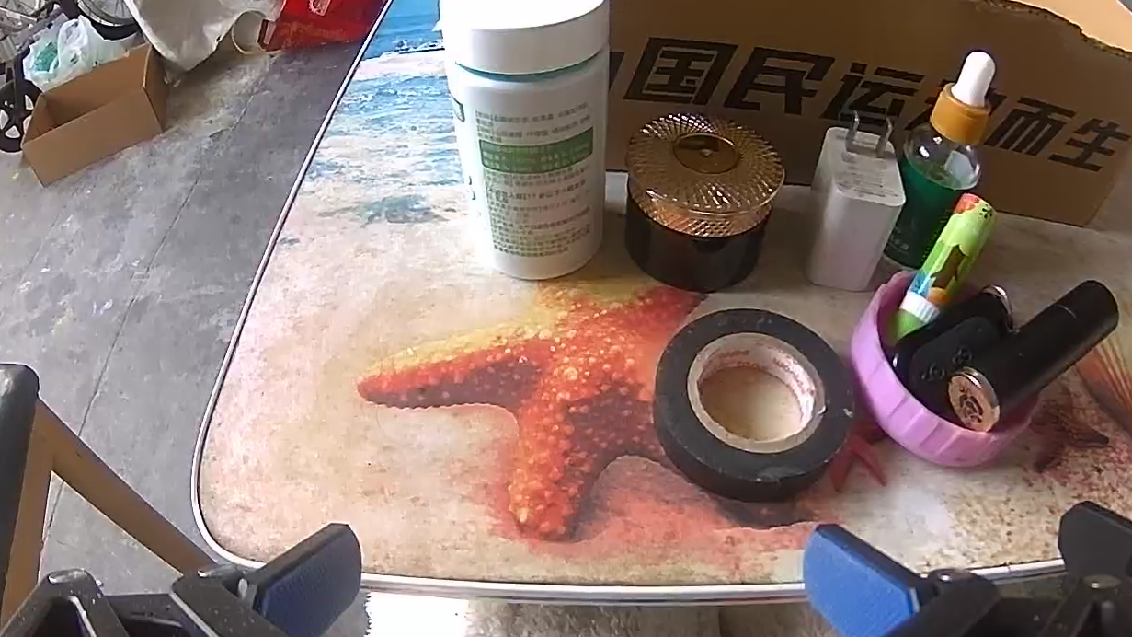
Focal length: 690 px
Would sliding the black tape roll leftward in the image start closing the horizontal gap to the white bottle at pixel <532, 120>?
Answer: yes
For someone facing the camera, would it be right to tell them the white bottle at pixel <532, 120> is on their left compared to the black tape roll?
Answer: no
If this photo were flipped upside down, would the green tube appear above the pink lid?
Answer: no
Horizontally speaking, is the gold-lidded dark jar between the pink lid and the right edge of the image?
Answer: no
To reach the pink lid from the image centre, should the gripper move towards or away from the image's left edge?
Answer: away from
